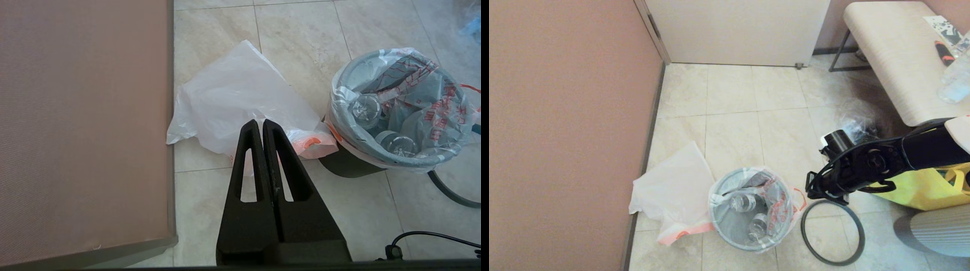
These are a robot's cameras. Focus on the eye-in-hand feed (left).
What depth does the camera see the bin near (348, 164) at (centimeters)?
Its depth is about 56.9 cm.

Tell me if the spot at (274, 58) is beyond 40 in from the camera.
no

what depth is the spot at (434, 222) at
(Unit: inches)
The spot at (434, 222) sits about 25.9 in away.

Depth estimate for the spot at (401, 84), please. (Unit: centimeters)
Close to 54.4 cm.

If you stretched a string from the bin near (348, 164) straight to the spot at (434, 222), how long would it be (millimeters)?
It's about 332 mm.

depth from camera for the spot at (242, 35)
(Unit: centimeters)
Around 86.6 cm.

